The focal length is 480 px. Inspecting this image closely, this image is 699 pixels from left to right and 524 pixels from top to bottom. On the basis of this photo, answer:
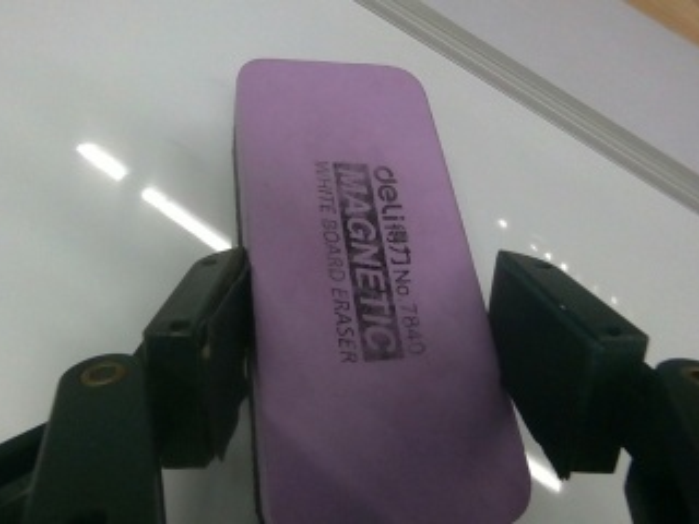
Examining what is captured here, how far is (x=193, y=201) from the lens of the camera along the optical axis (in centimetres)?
12.7

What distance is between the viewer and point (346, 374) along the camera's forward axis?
83 millimetres

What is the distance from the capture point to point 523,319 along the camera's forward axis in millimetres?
84

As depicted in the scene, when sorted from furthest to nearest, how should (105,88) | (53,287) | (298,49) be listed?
(298,49) > (105,88) > (53,287)

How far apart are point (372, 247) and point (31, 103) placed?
106mm

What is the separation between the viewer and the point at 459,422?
8.3cm

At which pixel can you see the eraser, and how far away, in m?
(363, 287), 0.090 m

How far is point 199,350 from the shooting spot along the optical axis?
0.066m

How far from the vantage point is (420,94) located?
117 mm

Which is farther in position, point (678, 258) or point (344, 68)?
point (678, 258)

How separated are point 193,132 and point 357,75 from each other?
0.052m

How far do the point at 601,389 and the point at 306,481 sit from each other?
1.80 inches

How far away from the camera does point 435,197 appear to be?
101 millimetres

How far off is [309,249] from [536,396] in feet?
0.153

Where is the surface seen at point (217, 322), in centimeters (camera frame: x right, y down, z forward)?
(-2.0, 0.9, 7.1)

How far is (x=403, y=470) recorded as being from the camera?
78 millimetres

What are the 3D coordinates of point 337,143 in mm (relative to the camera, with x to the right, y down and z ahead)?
(-3, -25, 102)
